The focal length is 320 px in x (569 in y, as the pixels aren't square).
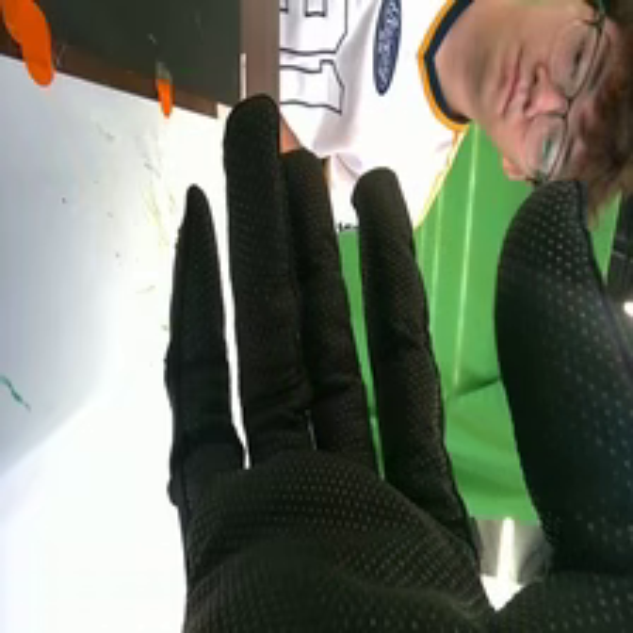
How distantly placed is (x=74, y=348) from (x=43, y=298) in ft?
0.07

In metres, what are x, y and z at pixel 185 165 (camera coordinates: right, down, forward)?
(-0.096, -0.060, 0.227)

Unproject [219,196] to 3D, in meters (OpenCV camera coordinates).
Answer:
(-0.087, -0.057, 0.274)

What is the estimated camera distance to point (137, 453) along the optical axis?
0.656ft

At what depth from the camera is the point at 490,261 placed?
3.674ft

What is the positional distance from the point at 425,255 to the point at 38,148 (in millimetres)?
1135

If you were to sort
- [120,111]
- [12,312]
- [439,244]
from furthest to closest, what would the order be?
[439,244] > [120,111] > [12,312]

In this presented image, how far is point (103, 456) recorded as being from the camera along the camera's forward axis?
175 millimetres

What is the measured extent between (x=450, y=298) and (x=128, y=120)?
1.14 meters

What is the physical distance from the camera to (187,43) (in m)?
0.22

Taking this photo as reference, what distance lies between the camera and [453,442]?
1250mm

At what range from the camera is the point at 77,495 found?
0.16 meters

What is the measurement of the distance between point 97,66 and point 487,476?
4.618ft

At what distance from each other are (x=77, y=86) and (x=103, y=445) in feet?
0.34

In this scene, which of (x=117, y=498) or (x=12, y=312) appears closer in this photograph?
(x=12, y=312)

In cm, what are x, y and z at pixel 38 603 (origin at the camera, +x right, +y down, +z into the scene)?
(-12.9, 7.5, 14.6)

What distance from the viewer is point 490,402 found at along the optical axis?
119.8 centimetres

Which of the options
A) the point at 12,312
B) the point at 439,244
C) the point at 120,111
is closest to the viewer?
the point at 12,312

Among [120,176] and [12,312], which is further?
[120,176]

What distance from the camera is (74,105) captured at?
0.478 feet

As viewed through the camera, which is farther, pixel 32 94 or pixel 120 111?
pixel 120 111

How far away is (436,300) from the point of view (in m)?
1.17

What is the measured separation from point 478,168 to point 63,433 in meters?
1.20
